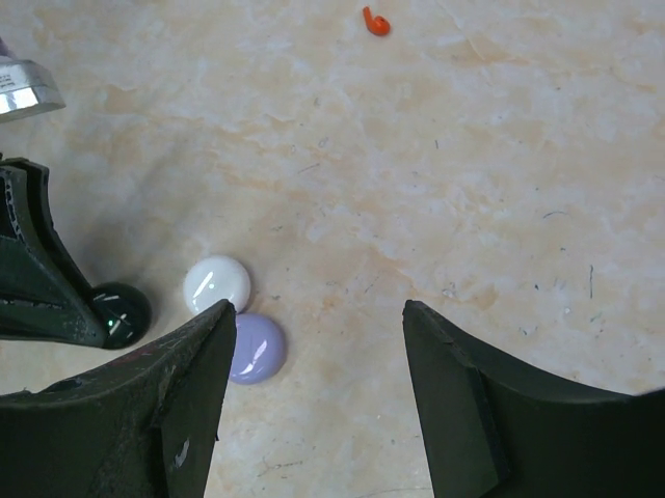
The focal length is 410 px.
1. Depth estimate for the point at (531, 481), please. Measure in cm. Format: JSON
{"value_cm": 6.4}
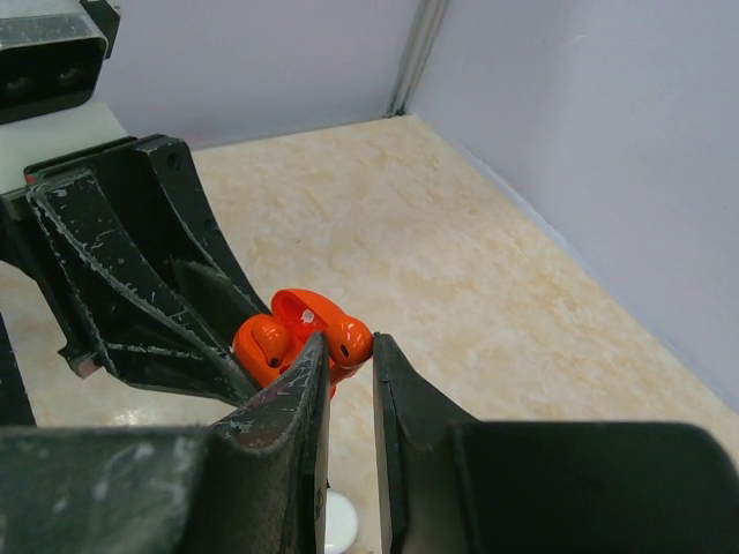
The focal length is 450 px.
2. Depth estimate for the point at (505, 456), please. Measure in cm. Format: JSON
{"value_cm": 3.2}
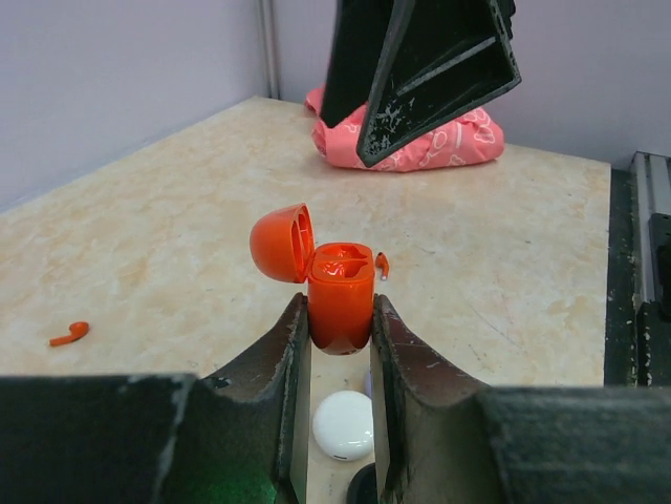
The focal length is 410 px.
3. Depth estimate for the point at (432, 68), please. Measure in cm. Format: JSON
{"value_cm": 18.4}
